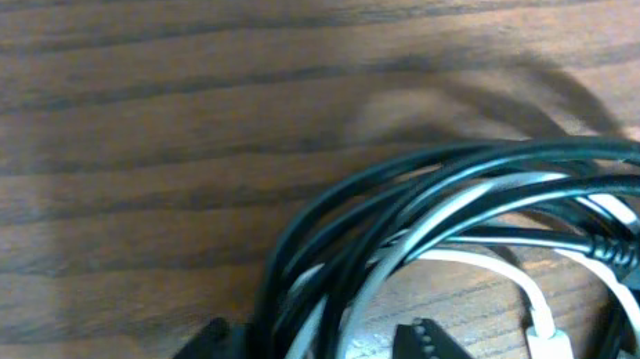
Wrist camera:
The camera is separated from the point at (18,296) by 9.7 centimeters.
The camera is separated from the point at (613,217) by 10.3 centimeters.
The point at (351,216) appears at a camera distance of 9.8 centimeters.
The distance between the lens and the point at (340,0) is 10.8 centimeters.
From the point at (138,104) to the point at (266,307) it is 5.2 centimeters.
